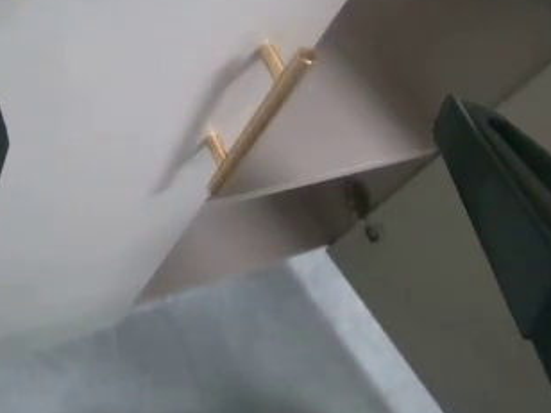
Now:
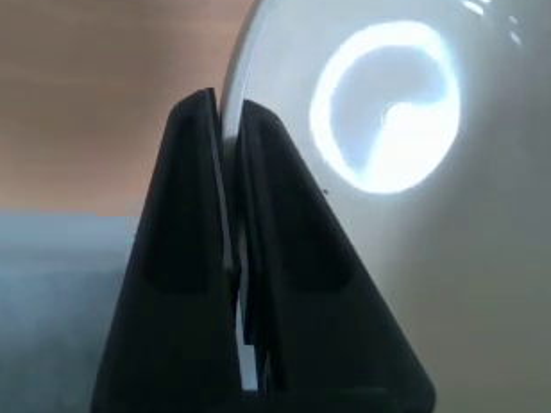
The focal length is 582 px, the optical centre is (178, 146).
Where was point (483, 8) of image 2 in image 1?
out of view
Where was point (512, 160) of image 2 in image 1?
out of view
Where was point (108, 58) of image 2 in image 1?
out of view
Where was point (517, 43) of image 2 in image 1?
out of view
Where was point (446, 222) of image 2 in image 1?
out of view
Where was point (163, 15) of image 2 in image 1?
out of view
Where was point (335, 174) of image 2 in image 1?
out of view
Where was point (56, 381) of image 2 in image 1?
out of view
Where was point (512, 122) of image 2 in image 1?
out of view
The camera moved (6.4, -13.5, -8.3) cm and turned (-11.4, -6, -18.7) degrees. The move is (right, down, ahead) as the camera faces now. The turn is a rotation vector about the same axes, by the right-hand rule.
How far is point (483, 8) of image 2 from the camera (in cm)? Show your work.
Same point in image 1: out of view, so can't triangulate
Depth by eye ≈ 17.0 cm
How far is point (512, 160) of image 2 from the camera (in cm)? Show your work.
Same point in image 1: out of view, so can't triangulate
Depth by eye ≈ 17.6 cm
